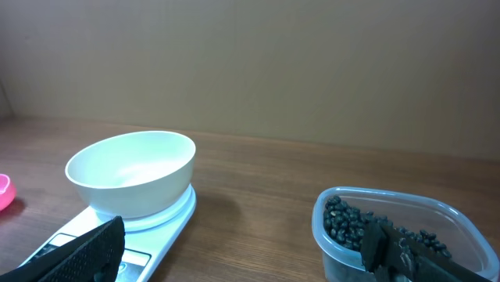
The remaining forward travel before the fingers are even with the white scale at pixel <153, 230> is 174 mm.
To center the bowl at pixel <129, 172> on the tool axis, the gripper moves 191 mm to the left and 143 mm down.
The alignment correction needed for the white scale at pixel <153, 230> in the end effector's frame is 122 mm to the left and 168 mm down.
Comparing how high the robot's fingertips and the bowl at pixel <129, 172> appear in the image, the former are lower.
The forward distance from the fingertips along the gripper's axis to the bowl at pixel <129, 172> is 272 mm.
